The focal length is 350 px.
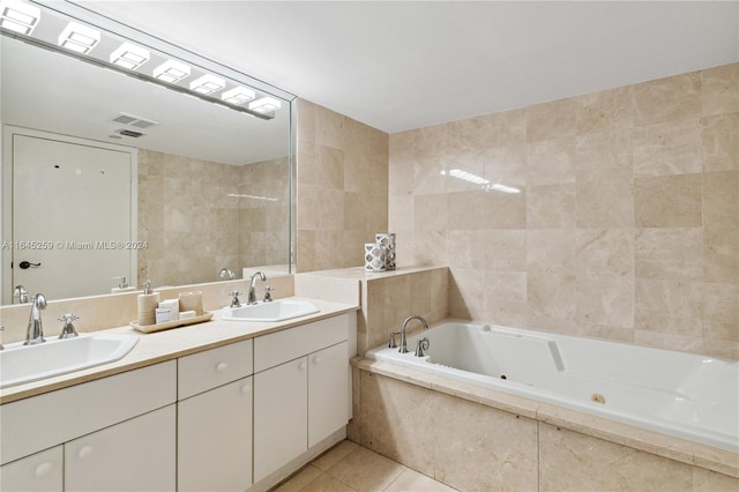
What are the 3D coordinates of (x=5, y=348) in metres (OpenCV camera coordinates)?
(-1.41, 0.40, 1.35)

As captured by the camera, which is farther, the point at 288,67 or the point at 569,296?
the point at 569,296

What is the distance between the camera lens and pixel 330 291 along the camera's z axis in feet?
7.90

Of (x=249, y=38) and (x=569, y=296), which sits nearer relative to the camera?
(x=249, y=38)

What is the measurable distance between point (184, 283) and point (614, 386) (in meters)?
2.82

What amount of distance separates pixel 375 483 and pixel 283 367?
0.82 metres

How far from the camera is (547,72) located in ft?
7.23

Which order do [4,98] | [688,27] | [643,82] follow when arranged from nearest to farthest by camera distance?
1. [4,98]
2. [688,27]
3. [643,82]

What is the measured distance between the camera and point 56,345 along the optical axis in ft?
4.66

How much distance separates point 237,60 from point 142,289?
140cm

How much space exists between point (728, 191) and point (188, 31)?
3.15 metres

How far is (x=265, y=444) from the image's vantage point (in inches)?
67.7

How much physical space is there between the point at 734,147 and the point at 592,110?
2.63 ft

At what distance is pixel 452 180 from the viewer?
3.10m

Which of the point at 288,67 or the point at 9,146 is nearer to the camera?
the point at 9,146

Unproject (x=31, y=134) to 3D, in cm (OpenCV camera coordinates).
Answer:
(-148, -49, 153)

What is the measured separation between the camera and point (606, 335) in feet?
8.08

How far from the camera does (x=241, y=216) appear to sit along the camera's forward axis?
237cm

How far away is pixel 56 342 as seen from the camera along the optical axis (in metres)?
1.42

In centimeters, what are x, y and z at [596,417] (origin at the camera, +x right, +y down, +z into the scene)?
(100, 76, 154)

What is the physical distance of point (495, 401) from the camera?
1722 mm

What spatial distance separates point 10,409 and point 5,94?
129cm

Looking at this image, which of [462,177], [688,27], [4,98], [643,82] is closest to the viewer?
[4,98]
